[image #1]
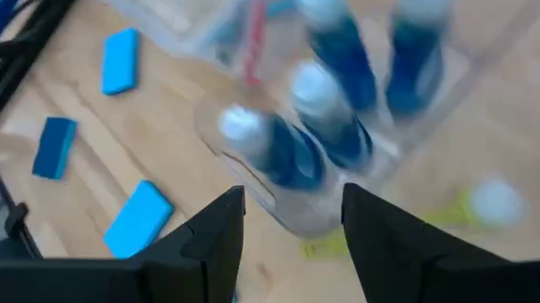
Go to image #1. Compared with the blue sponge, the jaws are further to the right in the image.
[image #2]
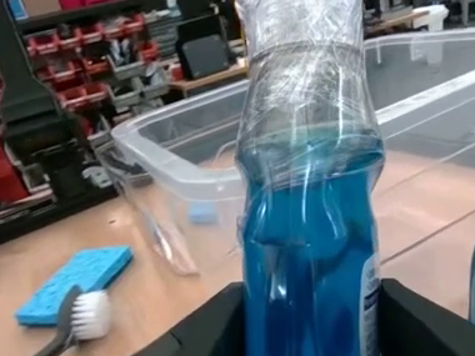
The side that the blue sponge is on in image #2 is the left.
